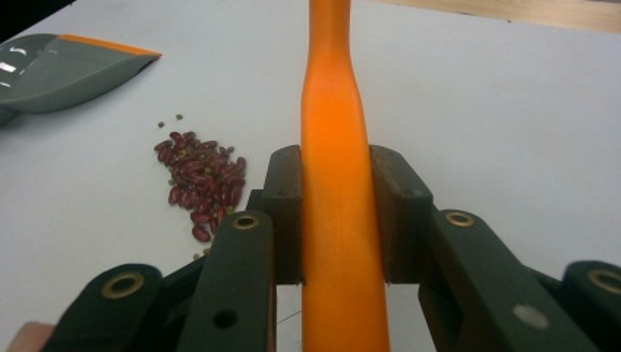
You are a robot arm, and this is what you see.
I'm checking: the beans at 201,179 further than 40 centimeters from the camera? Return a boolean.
False

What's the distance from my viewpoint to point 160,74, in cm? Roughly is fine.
35 centimeters.

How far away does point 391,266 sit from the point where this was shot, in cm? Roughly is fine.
8 centimeters.

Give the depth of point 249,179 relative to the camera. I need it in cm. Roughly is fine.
24 centimeters.

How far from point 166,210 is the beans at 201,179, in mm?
34 millimeters.

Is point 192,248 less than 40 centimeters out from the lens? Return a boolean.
True

